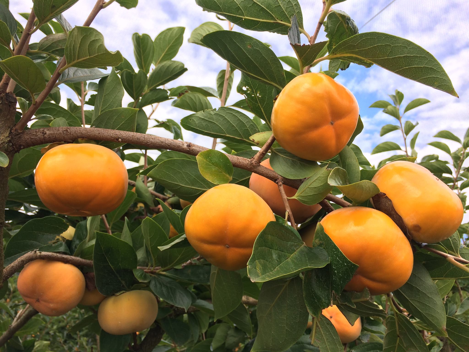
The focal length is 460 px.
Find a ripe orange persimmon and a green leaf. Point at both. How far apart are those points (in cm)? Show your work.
Ripe orange persimmon: at (81, 180), depth ≈ 39.6 cm
Green leaf: at (388, 53), depth ≈ 37.6 cm
Offset in the image plane ≈ 28.0 cm
Depth offset = 39.6 − 37.6 = 2.0 cm
Straight-line distance = √(offset in the image plane² + depth offset²) = √(28.0² + 2.0²) = 28.1 cm
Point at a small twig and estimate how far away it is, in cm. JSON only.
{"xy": [286, 202], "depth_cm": 39.3}
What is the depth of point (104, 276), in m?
0.50
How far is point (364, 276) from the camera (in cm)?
36.3
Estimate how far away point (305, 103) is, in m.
0.37
